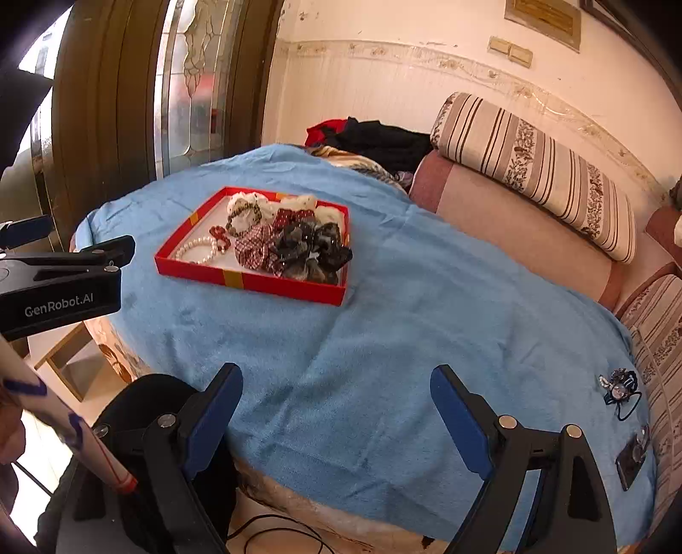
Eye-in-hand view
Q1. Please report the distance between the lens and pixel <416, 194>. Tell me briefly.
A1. I'd estimate 737 mm.

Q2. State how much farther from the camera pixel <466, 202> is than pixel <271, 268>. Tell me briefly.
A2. About 313 mm further away.

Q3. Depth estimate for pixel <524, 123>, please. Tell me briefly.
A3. It's roughly 538 mm from the lens.

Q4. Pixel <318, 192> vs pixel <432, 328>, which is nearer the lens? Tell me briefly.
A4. Going with pixel <432, 328>.

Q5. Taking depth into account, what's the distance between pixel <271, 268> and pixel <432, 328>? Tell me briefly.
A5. Roughly 231 mm.

